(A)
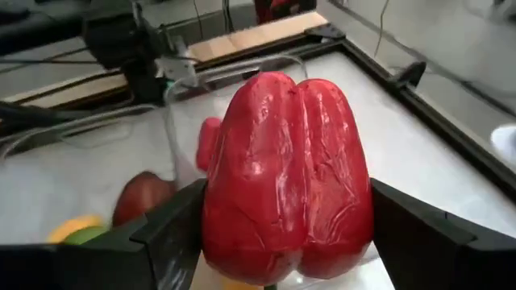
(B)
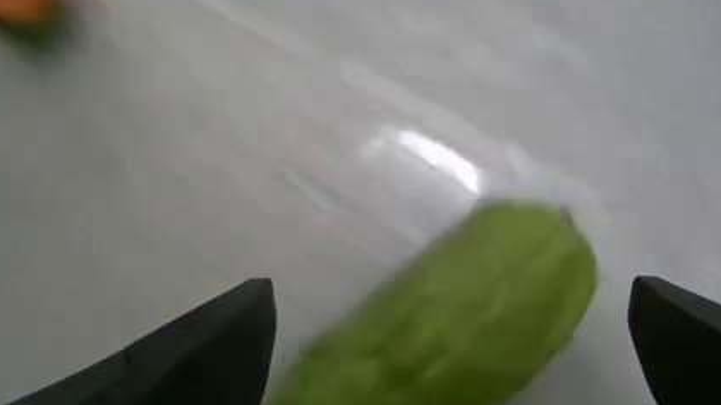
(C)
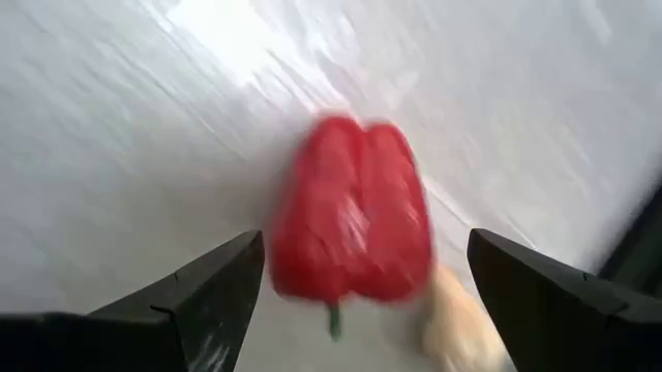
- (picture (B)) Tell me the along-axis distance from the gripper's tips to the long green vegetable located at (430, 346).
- 1.9 cm
